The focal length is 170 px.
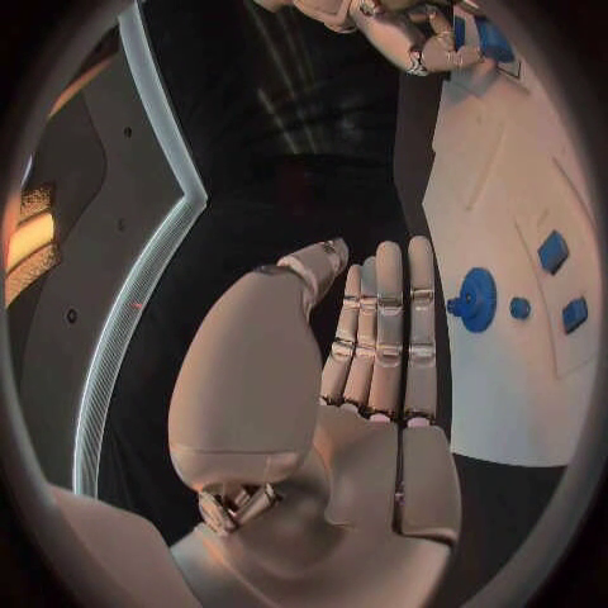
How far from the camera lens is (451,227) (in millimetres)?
202

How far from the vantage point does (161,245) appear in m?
1.087

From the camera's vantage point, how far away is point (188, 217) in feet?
4.186

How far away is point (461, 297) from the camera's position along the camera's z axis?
0.160 m

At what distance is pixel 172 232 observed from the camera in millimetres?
1169

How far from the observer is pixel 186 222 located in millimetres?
1271

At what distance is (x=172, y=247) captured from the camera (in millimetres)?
1180
